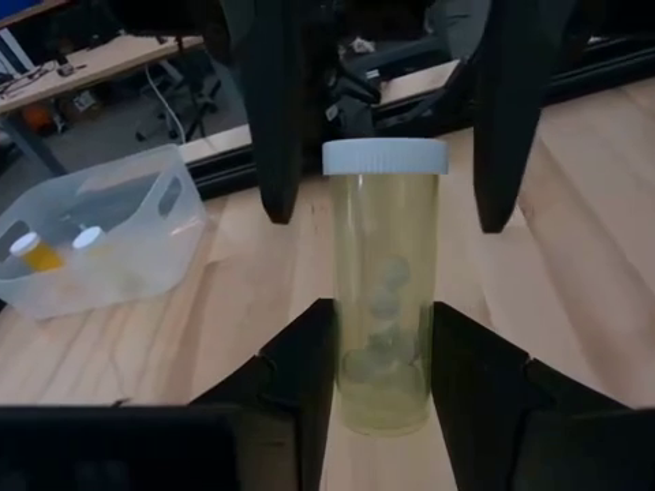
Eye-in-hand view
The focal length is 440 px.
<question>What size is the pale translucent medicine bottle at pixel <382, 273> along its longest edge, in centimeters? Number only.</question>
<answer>6.1</answer>
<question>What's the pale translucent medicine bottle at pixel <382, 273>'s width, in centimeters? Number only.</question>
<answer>2.2</answer>
